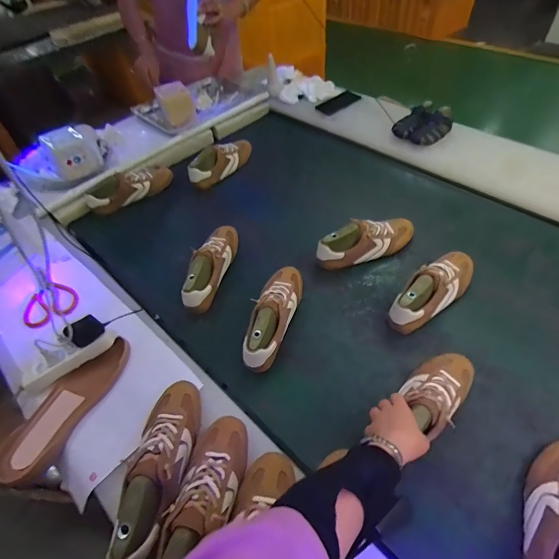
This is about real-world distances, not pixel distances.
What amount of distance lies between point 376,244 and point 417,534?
568 millimetres

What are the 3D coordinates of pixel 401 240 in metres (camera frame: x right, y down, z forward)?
(0.302, -0.098, 0.887)

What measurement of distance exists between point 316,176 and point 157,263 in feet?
1.785

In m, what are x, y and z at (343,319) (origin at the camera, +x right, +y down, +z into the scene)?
(0.135, 0.086, 0.762)

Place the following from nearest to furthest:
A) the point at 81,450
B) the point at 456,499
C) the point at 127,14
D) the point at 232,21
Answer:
1. the point at 456,499
2. the point at 81,450
3. the point at 127,14
4. the point at 232,21

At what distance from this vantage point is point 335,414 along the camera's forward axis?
646mm

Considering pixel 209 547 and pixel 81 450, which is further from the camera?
pixel 81 450

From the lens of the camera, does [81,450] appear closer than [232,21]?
Yes

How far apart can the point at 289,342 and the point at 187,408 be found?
9.74 inches

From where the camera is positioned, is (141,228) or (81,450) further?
(141,228)

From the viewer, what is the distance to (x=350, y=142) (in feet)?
3.785

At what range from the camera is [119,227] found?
1.136 metres

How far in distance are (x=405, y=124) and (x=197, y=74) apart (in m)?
0.833

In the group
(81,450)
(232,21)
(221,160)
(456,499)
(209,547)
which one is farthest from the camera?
(232,21)

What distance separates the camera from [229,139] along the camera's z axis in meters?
1.339

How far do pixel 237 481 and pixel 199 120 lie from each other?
1102 millimetres

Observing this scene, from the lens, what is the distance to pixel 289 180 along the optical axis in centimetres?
110.0

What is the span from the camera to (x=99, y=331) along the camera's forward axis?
672 mm

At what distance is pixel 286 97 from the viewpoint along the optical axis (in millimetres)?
1348

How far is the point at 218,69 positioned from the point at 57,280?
1067 millimetres

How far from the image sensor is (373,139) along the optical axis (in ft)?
3.708

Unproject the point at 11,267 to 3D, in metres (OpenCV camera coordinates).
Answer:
(-0.690, -0.032, 0.925)

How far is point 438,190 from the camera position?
103.6 centimetres
